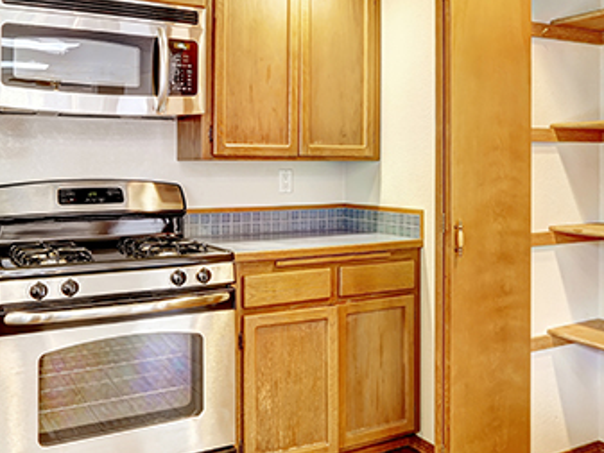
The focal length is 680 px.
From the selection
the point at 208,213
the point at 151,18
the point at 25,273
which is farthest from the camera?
the point at 208,213

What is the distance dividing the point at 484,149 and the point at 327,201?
1.23 meters

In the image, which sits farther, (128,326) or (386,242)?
(386,242)

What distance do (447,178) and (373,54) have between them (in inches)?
43.3

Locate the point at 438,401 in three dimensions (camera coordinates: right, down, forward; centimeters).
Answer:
(49, 61, 245)

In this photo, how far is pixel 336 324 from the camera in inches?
114

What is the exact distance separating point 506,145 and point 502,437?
109cm

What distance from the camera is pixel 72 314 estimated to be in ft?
7.62

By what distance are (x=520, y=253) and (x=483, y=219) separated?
0.25m

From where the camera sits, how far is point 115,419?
2.46 metres

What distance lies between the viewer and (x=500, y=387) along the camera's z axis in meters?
2.57

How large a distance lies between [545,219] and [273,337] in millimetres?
1244

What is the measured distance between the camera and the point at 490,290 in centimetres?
251

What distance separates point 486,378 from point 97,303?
1419 millimetres

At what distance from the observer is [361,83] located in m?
3.22

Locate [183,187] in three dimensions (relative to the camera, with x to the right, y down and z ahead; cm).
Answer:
(-54, -19, 313)

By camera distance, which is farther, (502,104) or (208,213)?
(208,213)

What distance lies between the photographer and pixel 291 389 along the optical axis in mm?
2831

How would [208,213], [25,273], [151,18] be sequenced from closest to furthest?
[25,273]
[151,18]
[208,213]

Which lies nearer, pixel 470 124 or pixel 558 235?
pixel 470 124

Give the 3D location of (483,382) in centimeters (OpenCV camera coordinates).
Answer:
(67, 56, 252)

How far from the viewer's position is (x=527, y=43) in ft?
8.29

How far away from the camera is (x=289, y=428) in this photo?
2.84m
